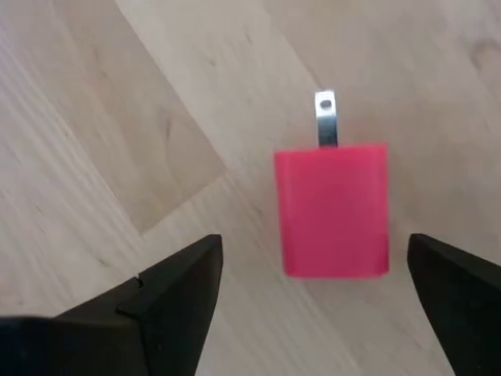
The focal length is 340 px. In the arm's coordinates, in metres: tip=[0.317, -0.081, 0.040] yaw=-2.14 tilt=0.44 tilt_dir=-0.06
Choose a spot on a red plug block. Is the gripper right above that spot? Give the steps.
Red plug block: pixel (332, 212)
Where the gripper would land: (314, 246)
Gap right in the picture ≈ 0.007 m
Gap up in the picture ≈ 0.012 m
Picture right, in the arm's axes = (cos(yaw), sin(yaw)) = (cos(-2.14), sin(-2.14)) = (-0.539, -0.842)
Picture up, in the arm's axes = (-sin(yaw), cos(yaw)) = (0.842, -0.539)
Move = gap right · picture right + gap up · picture up = 0.007 · (-0.539, -0.842) + 0.012 · (0.842, -0.539) = (0.006, -0.012) m
New position = tip + move = (0.317, -0.081) + (0.006, -0.012) = (0.323, -0.093) m
Distance to move = √(0.006² + (-0.012)²) = 0.013 m
Lined up (within 0.02 m)? 0.013 < 0.02, so yes
